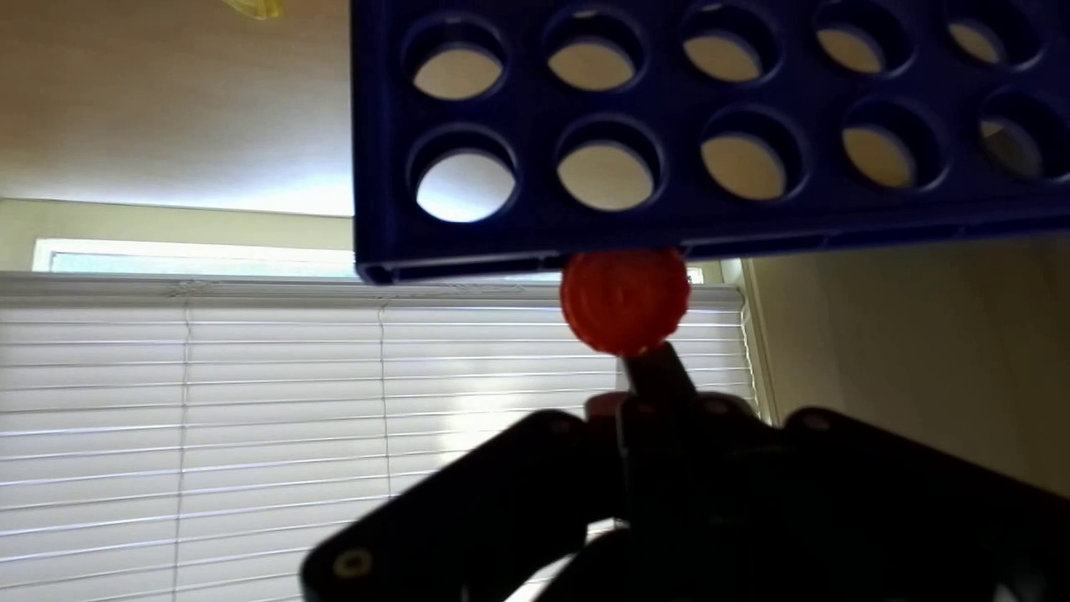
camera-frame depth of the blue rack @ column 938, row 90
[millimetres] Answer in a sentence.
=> From the viewpoint of this photo, the blue rack @ column 938, row 90 is 151 millimetres away.
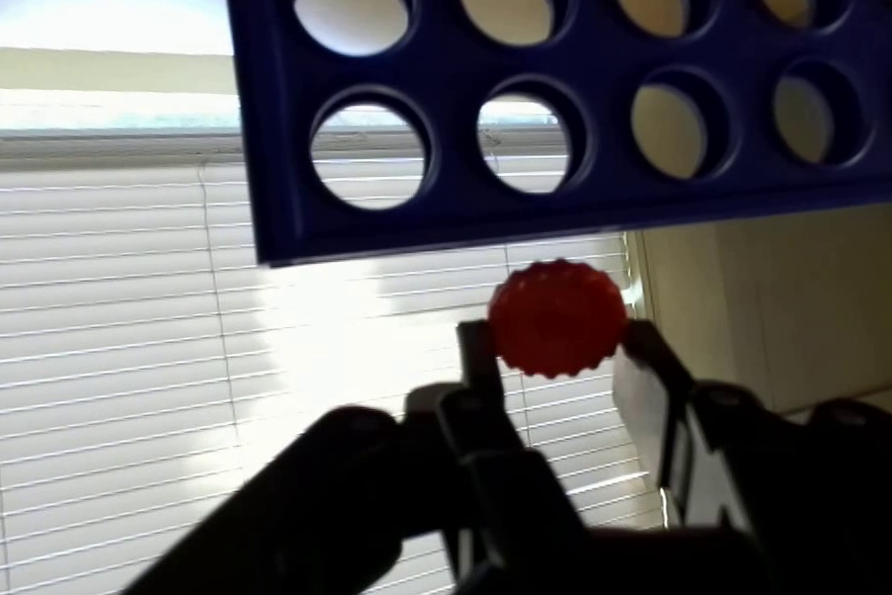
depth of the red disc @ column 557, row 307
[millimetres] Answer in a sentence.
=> From the viewpoint of this photo, the red disc @ column 557, row 307 is 153 millimetres away.
